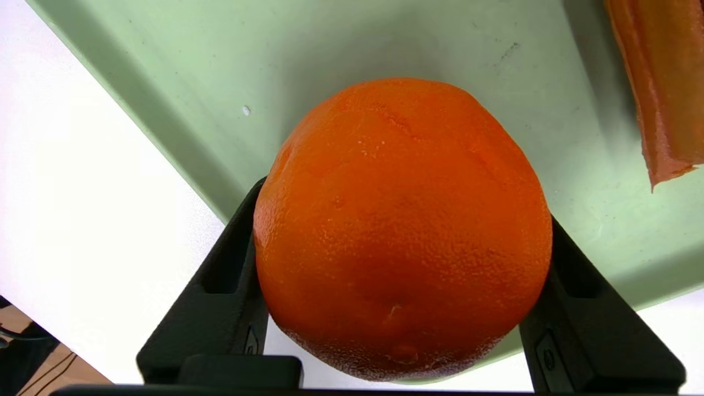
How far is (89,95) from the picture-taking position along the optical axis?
0.128 metres

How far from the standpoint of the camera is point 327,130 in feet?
0.244

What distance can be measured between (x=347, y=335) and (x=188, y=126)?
98mm

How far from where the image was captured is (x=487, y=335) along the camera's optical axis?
0.232 feet

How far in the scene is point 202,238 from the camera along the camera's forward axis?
0.149m

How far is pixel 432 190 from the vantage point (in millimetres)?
68

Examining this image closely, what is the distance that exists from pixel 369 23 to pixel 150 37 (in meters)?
0.072

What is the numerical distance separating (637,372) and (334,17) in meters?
0.114

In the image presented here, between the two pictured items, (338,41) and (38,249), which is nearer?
(338,41)

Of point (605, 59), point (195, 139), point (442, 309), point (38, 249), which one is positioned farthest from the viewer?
point (38, 249)

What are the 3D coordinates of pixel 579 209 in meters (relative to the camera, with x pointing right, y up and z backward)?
(0.083, -0.003, -0.130)

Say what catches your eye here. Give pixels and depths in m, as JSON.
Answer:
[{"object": "orange", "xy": [404, 230], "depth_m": 0.066}]

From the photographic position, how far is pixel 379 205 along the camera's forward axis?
0.067 m

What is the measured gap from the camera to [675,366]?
0.063 m

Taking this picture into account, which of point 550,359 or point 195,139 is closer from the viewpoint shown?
point 550,359

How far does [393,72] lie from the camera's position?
115mm

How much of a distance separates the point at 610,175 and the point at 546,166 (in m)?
0.022

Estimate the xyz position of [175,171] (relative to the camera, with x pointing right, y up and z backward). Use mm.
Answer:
(-70, 11, -138)
